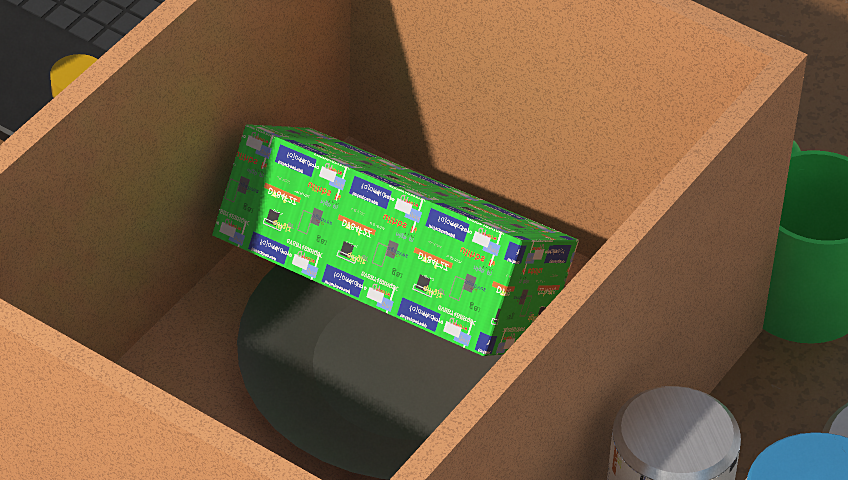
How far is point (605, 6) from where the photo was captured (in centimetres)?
169.1

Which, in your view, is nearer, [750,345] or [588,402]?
[588,402]

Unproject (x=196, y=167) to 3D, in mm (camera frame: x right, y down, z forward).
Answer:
(-128, -41, 1743)

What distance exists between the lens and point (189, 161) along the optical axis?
5.684ft

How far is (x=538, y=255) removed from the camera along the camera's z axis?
5.503 ft

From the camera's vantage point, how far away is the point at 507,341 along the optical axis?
168.3cm

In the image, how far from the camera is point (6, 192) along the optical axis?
5.168 ft

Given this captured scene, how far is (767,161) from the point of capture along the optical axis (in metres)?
1.665

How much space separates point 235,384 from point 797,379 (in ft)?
1.058

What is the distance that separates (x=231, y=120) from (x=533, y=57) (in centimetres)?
17.5

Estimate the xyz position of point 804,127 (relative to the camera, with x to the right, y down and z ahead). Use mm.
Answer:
(236, -70, 1919)

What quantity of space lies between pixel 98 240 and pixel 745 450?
0.381 meters

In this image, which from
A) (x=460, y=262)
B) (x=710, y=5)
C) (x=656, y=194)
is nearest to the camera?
(x=656, y=194)

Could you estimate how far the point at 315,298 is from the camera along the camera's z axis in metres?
1.790

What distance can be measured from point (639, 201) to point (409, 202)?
156mm

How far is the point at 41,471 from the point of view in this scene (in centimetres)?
155.6

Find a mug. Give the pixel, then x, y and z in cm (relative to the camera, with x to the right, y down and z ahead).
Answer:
(811, 264), at (21.9, 1.4, 174.7)

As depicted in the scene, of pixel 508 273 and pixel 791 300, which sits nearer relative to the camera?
pixel 508 273
